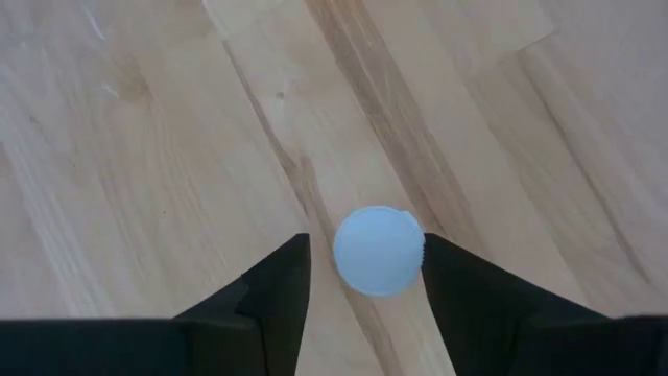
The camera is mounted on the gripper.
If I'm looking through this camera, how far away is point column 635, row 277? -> about 14.0 cm
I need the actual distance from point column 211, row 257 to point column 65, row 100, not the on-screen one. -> about 12.2 cm
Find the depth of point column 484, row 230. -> about 14.9 cm
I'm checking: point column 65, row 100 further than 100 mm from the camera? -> yes
